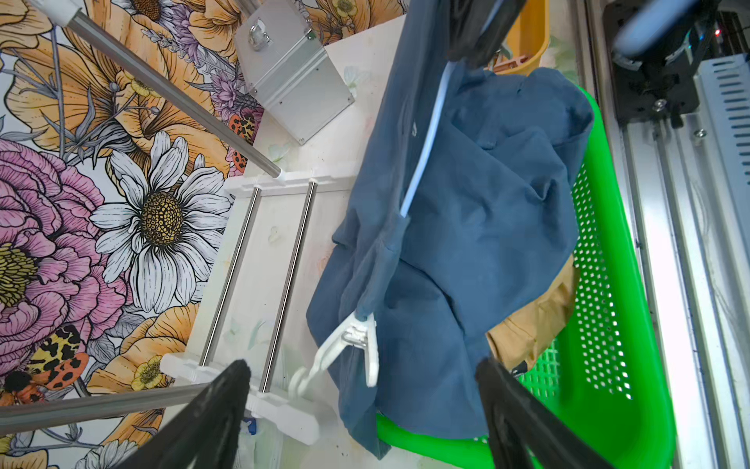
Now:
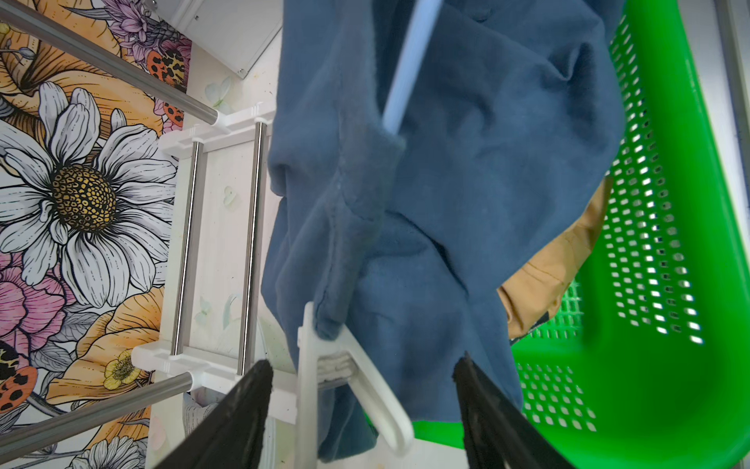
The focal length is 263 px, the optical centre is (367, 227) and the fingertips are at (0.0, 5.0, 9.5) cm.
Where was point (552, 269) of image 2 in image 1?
[527, 328]
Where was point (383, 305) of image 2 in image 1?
[405, 333]
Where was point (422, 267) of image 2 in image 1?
[435, 309]
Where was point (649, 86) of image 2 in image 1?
[599, 217]
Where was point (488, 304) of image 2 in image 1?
[478, 344]
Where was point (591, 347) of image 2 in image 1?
[567, 405]
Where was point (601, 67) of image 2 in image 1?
[562, 195]
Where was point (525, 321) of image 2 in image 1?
[506, 365]
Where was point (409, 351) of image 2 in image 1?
[419, 371]
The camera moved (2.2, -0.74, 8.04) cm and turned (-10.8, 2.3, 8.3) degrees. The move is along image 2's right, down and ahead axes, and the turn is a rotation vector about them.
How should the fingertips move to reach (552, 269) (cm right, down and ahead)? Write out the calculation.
Match in image 1: (527, 328)
Lens distortion: small
Without the rotation = (527, 328) rotated by (10.8, -2.3, -8.3) degrees = (515, 252)
Parallax in x = 515 − 552 = -37 px
Pixels from centre = 515 − 367 = 148 px
Depth = (focal length × move right − pixels from centre × move ahead) / parallax = (263 × 2.2 − 148 × 8.04) / (-37) = (578.6 − 1189.92) / (-37) = -611.32 / (-37) = 16.5 cm
Right of the camera ≈ 11.7 cm
Down from the camera ≈ 2.5 cm
From the fingertips = (right, down, depth) − fingertips = (11.7, 2.5, 16.5) − (0.0, 5.0, 9.5) = (11.7, -2.5, 7.0) cm
Between the fingers? no
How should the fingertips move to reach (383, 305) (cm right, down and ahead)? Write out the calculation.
Match in image 1: (405, 333)
Lens distortion: small, but non-square pixels can throw off triangulation
Estimated depth ≈ 15.9 cm
Right of the camera ≈ 1.0 cm
Down from the camera ≈ 4.4 cm
From the fingertips = (right, down, depth) − fingertips = (1.0, 4.4, 15.9) − (0.0, 5.0, 9.5) = (1.0, -0.6, 6.4) cm
Between the fingers? no
